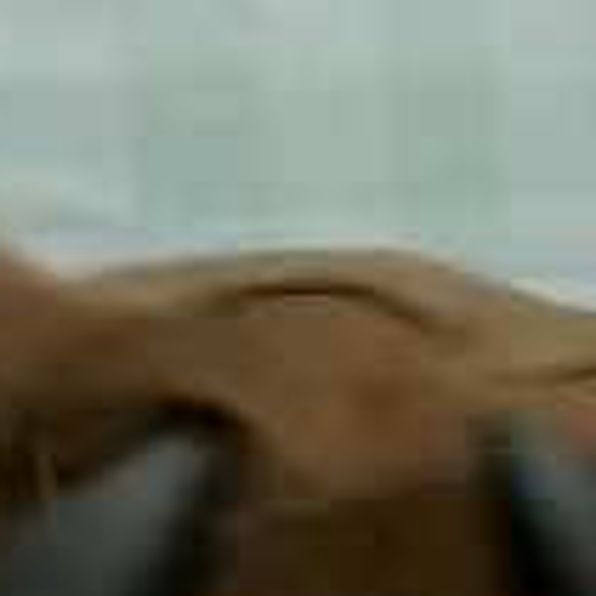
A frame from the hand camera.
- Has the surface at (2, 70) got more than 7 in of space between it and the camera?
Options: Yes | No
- Yes
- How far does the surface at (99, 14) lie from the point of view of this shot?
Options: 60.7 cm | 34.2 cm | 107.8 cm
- 34.2 cm
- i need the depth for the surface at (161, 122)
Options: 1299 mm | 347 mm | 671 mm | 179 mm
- 347 mm
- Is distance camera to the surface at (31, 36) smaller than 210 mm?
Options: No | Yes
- No
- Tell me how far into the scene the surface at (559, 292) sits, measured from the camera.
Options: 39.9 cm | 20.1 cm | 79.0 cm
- 39.9 cm
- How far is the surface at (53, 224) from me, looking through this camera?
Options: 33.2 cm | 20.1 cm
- 33.2 cm
